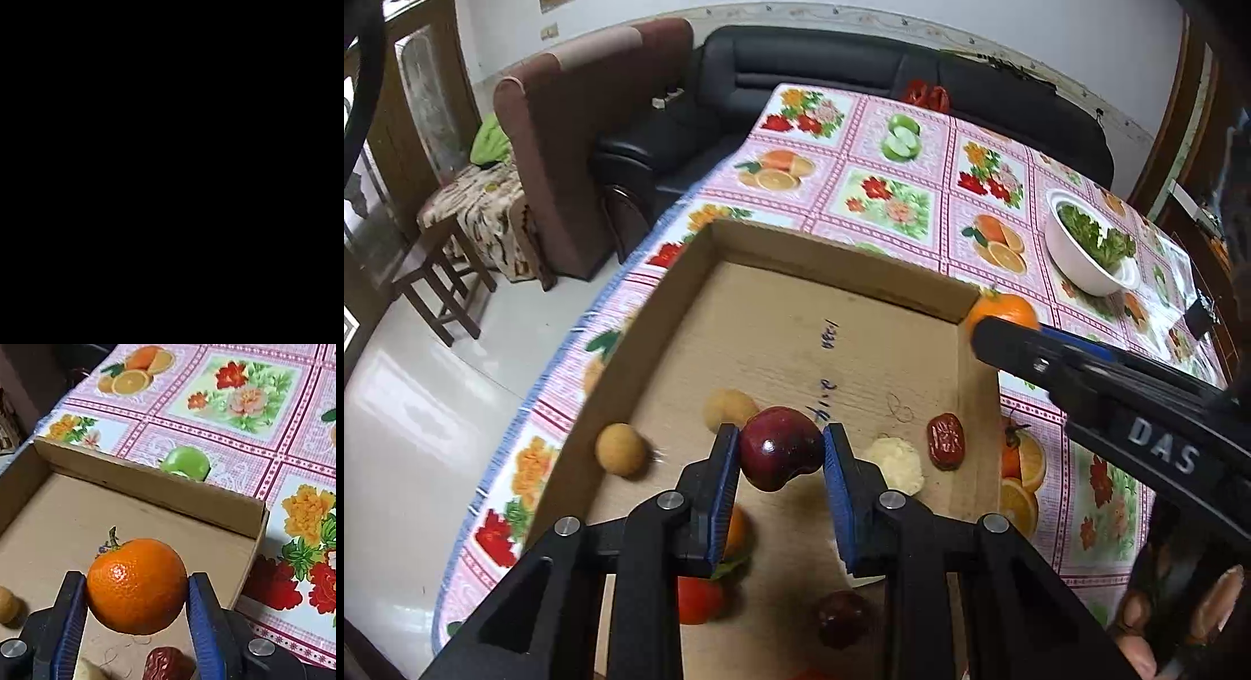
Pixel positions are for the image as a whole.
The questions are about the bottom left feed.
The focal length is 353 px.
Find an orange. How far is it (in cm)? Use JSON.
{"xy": [137, 585], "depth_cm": 11.1}
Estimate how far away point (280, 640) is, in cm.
17.2
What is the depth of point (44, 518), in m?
0.279
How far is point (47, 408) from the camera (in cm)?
138.4
